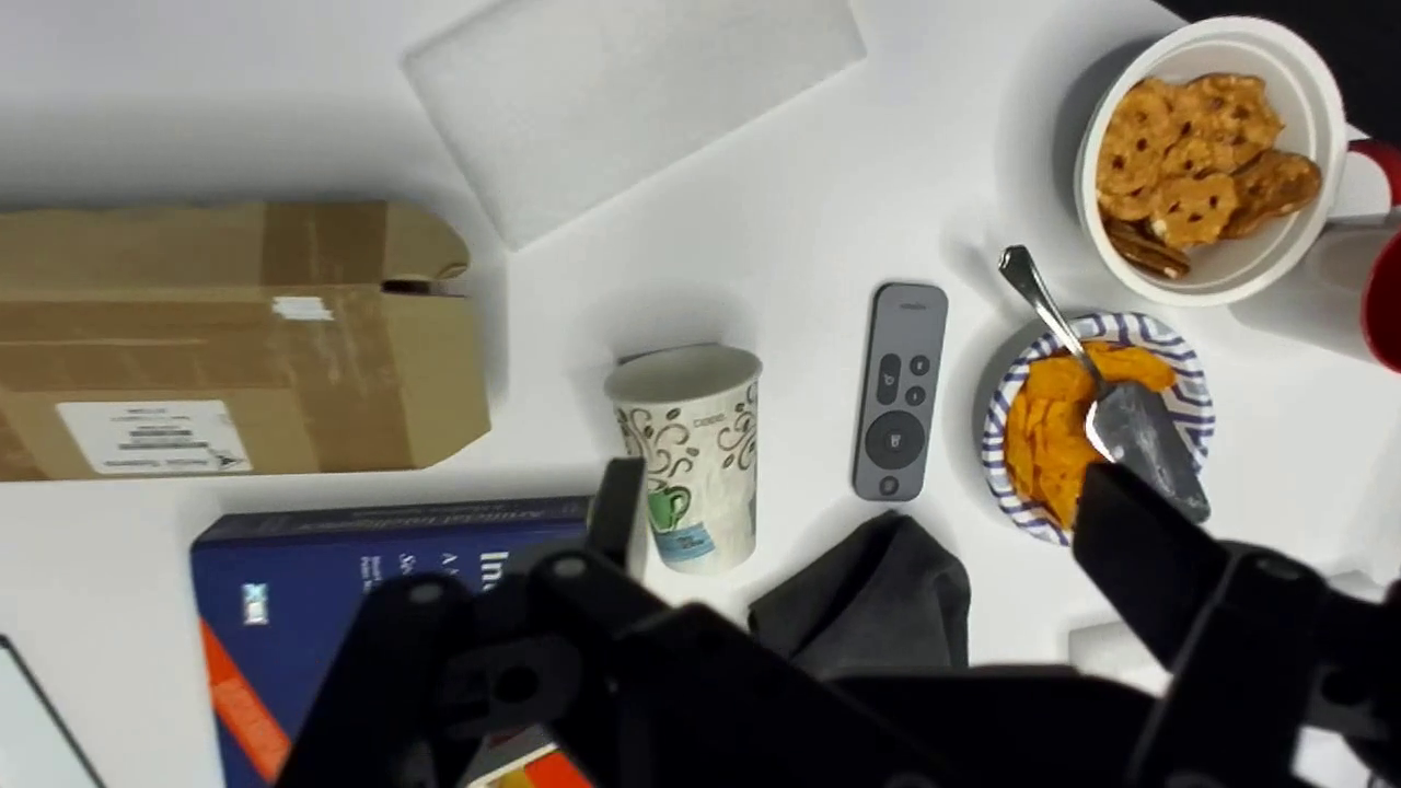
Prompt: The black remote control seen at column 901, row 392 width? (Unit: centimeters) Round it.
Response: 5

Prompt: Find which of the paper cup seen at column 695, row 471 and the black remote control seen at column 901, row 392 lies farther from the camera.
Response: black remote control

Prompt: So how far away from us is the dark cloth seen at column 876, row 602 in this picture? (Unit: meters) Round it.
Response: 0.50

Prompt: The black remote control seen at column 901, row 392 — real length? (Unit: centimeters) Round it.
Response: 14

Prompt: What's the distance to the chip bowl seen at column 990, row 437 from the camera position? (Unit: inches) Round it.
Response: 19

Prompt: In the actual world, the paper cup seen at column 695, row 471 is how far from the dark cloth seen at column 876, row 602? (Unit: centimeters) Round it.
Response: 16

